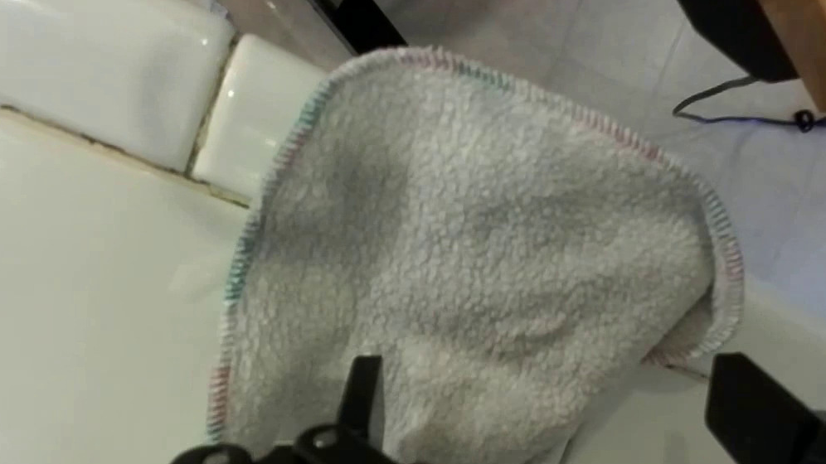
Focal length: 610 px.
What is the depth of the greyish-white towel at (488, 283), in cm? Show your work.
Actual size ~ 14.7 cm
Opposite edges: (245, 228), (729, 338)
Apparent size = sqrt((729 - 245)**2 + (338 - 228)**2) = 496 px
Distance = focal length * actual size / apparent size = 610 * 14.7 / 496 = 18.1 cm
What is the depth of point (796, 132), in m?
1.233
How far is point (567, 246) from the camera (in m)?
0.172
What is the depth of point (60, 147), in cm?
14.8
